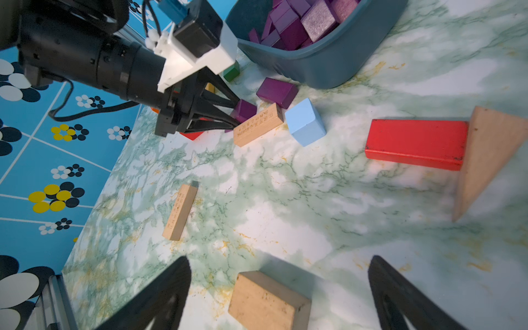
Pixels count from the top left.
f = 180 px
The red bar at 428,143 — how far ahead of the fingertips along the approach axis (centimetres)?
6 centimetres.
What is the distance that the fingertips are from the tan block at 266,306 (centimetres)?
6 centimetres.
Looking at the gripper, is the red bar at 428,143 off to its left or its right?
Right.
